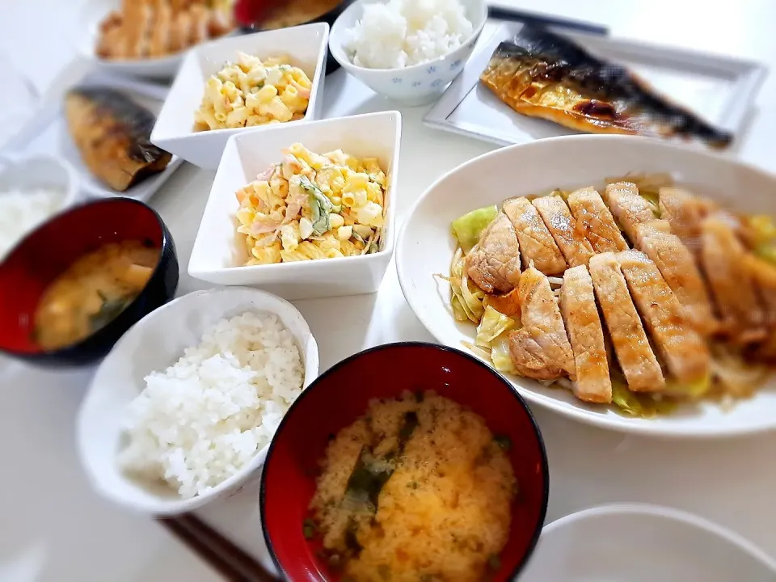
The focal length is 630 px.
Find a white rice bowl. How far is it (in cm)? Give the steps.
Location: (213, 406)
Opposite edges: (137, 477), (289, 331)
Size in pixels = √((289 − 137)² + (477 − 331)²) = 211 px
Physical size ≈ 8.9 cm
Distance = focal length × physical size ÷ size in pixels = 630 × 8.9 ÷ 211 = 26.6 cm
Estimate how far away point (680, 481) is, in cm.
24.8
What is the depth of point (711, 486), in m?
0.245
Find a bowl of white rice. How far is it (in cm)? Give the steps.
Location: (193, 398)
Opposite edges: (96, 489), (293, 306)
Size in pixels = √((293 − 96)² + (489 − 306)²) = 269 px
Physical size ≈ 11.6 cm
Distance = focal length × physical size ÷ size in pixels = 630 × 11.6 ÷ 269 = 27.2 cm
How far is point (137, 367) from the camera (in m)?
0.287
